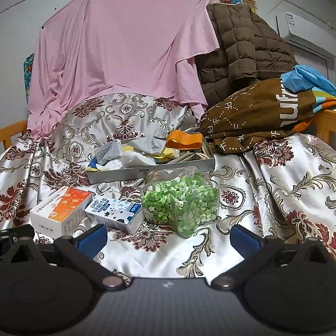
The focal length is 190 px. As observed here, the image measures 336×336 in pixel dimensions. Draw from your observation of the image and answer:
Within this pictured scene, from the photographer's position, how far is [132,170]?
1.550 ft

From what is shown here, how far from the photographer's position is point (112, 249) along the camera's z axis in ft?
0.86

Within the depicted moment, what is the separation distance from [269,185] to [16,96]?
1.56 metres

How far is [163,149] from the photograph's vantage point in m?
0.51

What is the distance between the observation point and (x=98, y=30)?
906 mm

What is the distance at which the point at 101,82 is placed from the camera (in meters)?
1.01

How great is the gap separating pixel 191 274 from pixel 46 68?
1.34 metres

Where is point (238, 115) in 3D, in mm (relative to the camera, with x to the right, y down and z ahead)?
(204, -154, 516)

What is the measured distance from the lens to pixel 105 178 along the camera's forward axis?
48.5 centimetres

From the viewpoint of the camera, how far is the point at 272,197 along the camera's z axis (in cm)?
31.3

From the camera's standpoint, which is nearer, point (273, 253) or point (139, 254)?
point (273, 253)

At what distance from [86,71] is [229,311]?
1269 mm

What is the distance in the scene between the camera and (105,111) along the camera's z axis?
743mm

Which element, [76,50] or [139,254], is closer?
[139,254]

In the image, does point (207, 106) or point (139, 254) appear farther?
point (207, 106)

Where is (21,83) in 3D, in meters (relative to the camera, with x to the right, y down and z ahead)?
(-1.040, -0.623, 0.970)

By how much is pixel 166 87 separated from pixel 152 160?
2.375ft

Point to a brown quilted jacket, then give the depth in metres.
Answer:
(241, 44), 0.638 metres

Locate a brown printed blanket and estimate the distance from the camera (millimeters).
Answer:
(257, 114), 474 millimeters
